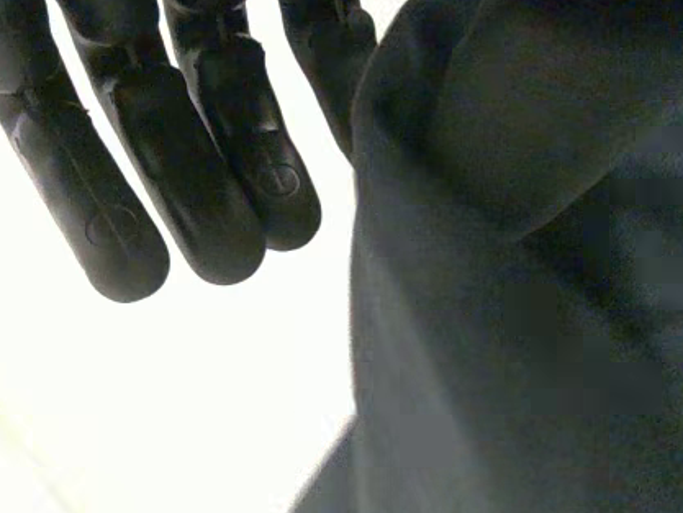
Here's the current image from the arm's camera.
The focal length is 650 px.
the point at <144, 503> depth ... 72.3 cm
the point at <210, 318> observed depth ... 71.3 cm
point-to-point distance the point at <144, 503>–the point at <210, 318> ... 23.5 cm
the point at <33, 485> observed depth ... 67.7 cm
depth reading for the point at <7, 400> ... 68.6 cm
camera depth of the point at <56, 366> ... 69.0 cm
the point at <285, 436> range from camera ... 73.7 cm
